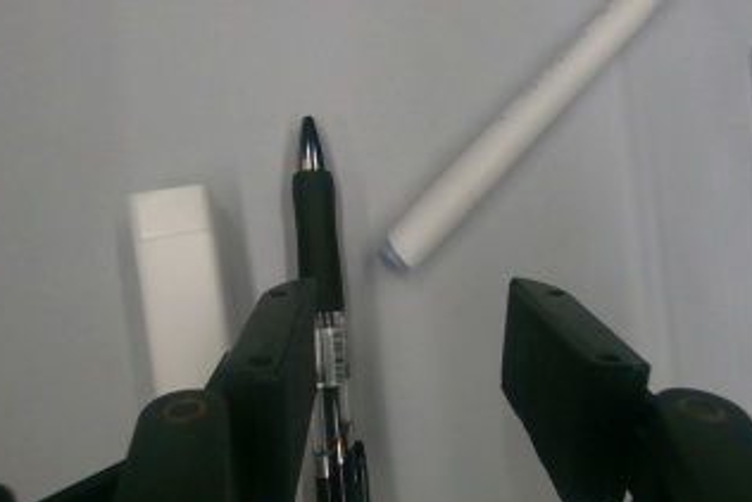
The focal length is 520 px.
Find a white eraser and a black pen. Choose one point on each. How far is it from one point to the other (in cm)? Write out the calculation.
White eraser: pixel (174, 279), depth ≈ 12.5 cm
Black pen: pixel (320, 239), depth ≈ 14.0 cm
Gap across the image ≈ 3.6 cm
Depth gap = 14.0 − 12.5 = 1.5 cm
Distance = √(gap across the image² + depth gap²) = √(3.6² + 1.5²) = 3.9 cm
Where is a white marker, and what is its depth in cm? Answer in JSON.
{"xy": [519, 117], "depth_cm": 14.7}
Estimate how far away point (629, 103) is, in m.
0.16
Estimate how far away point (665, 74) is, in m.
0.17
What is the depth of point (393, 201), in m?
0.15
